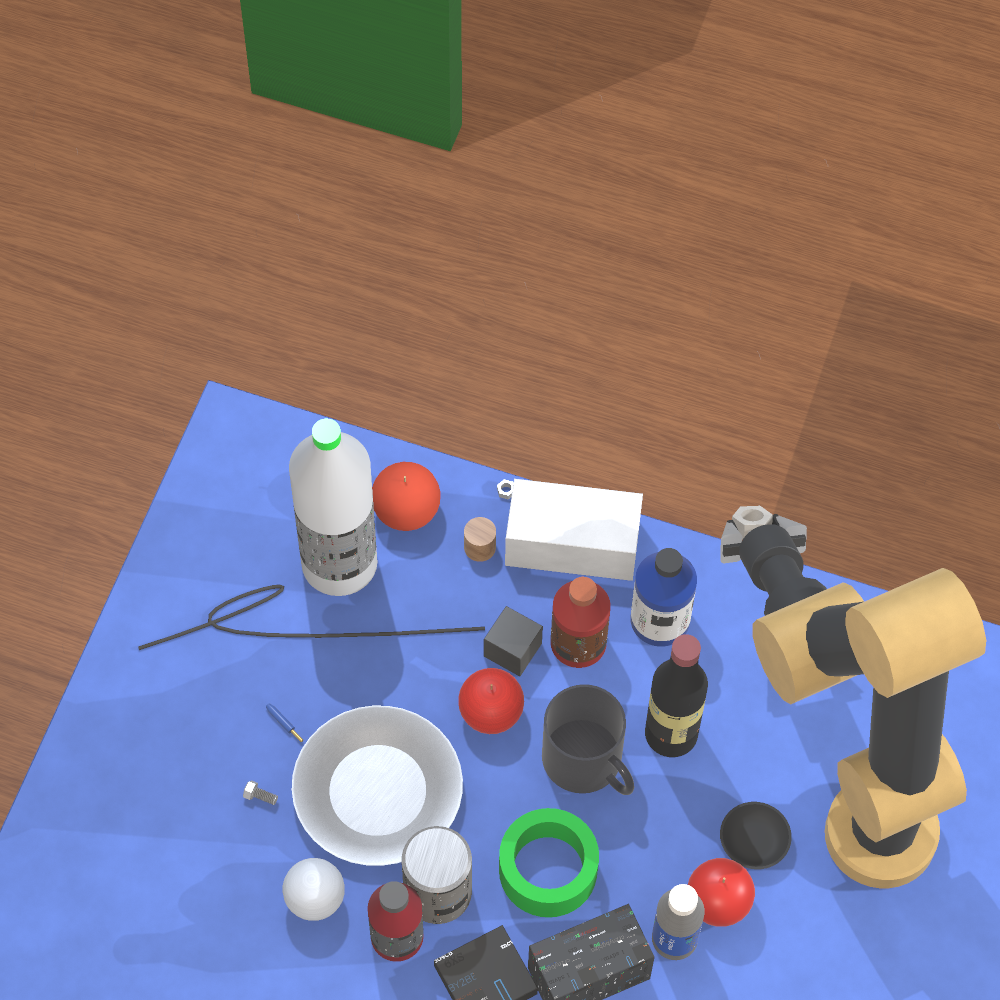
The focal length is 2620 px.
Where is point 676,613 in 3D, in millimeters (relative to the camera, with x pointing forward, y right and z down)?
(2918, 196, 126)

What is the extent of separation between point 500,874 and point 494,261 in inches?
57.64

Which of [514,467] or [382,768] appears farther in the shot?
[514,467]

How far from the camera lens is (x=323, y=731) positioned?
2.918 metres

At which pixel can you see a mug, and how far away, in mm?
[585, 740], 2933 mm

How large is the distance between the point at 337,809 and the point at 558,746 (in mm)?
256

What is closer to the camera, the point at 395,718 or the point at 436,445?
the point at 395,718

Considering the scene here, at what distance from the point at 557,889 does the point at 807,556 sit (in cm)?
116.3

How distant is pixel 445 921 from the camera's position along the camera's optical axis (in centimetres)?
282.7

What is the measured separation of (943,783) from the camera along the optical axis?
8.871 ft

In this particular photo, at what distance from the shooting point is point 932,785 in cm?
270.1

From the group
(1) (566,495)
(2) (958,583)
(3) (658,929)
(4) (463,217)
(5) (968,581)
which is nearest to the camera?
(2) (958,583)

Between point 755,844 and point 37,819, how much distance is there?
2.592 ft

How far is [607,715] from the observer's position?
290.5cm

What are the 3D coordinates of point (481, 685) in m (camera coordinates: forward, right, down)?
(2.895, -0.020, 0.205)

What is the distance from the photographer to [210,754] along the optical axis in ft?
9.597

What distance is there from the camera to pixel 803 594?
106.36 inches

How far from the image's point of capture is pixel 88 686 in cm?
296.2
